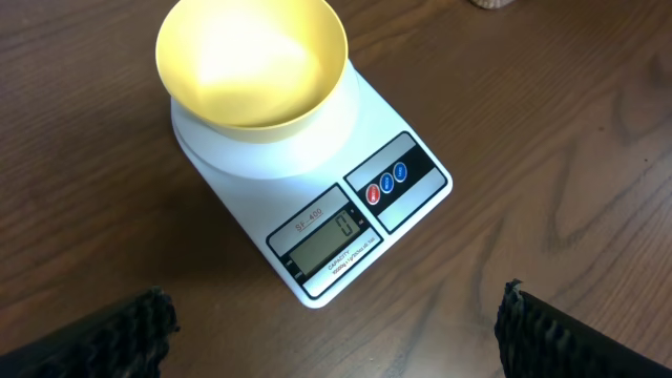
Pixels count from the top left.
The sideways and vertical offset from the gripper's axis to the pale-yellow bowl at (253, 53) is 6.5 centimetres to the left and 5.2 centimetres up.
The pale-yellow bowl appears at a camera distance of 26.2 centimetres.
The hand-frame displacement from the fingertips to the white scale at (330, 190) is 0.6 centimetres to the left, 4.0 centimetres down and 15.8 centimetres forward.
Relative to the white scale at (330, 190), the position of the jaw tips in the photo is lower.
